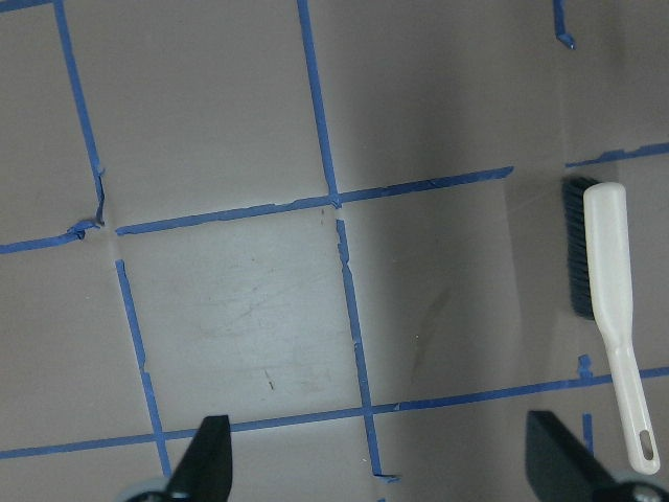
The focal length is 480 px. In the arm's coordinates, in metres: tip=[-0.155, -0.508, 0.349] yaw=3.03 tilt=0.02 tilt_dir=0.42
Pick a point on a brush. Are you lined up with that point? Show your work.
Brush: at (596, 206)
Where the gripper would land: (358, 264)
Error right in the image ≈ 0.219 m
Error up in the image ≈ 0.060 m
Image right, in the arm's axes = (cos(yaw), sin(yaw)) = (cos(3.03), sin(3.03)) = (-0.994, 0.111)
Image up, in the arm's axes = (-sin(yaw), cos(yaw)) = (-0.111, -0.994)
Move = error right * image right + error up * image up = 0.219 * (-0.994, 0.111) + 0.060 * (-0.111, -0.994) = (-0.224, -0.035) m
New position = tip + move = (-0.155, -0.508) + (-0.224, -0.035) = (-0.379, -0.543) m
Distance to move = sqrt((-0.224)^2 + (-0.035)^2) = 0.227 m
Lined up (within 0.02 m)? 0.227 >= 0.02, so no
